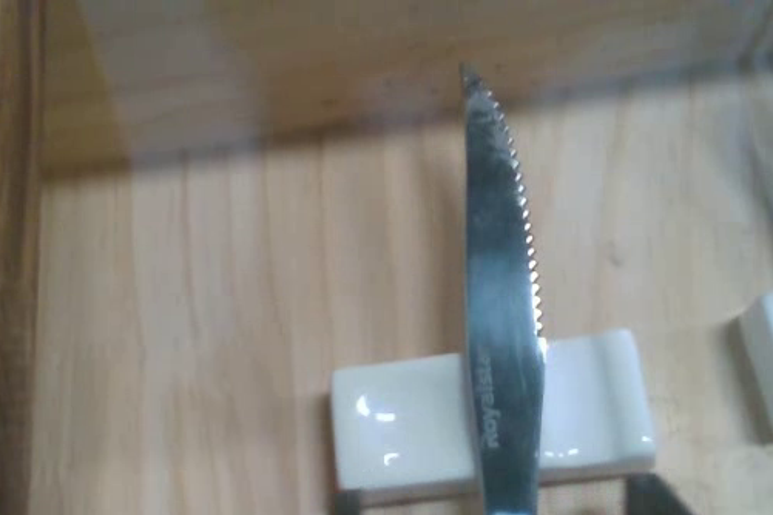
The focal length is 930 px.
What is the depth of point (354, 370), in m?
0.223
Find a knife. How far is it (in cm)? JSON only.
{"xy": [505, 338], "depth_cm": 21.5}
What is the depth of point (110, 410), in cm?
25.1
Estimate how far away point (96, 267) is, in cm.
26.4
